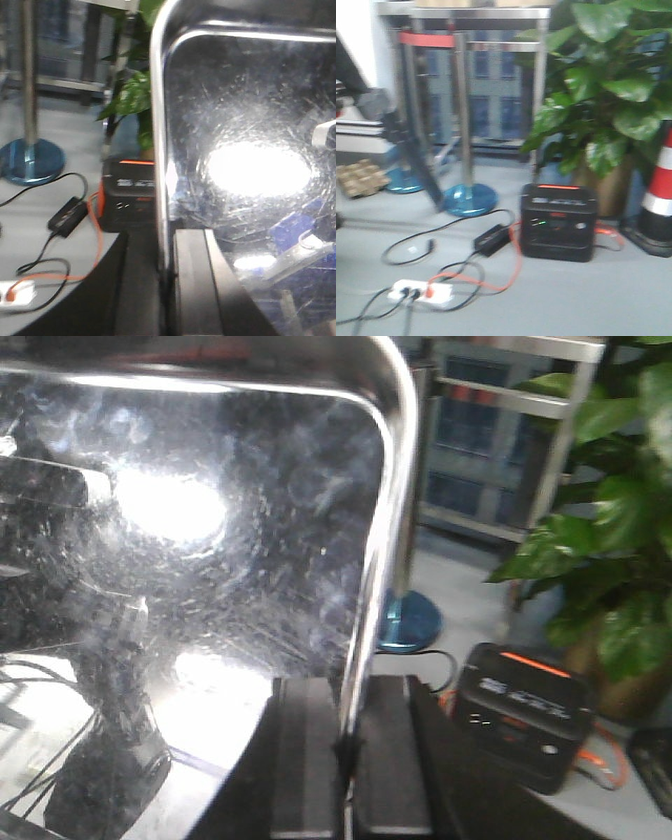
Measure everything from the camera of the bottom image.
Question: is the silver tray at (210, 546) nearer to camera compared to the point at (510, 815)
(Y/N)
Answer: N

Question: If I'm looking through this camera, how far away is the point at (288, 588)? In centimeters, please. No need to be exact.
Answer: 17 cm

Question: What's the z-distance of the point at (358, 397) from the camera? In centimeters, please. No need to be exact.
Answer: 17 cm

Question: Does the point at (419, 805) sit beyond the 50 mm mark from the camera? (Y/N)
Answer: Y

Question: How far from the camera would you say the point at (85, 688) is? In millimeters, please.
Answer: 182 mm

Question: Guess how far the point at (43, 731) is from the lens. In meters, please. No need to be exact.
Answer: 0.18 m

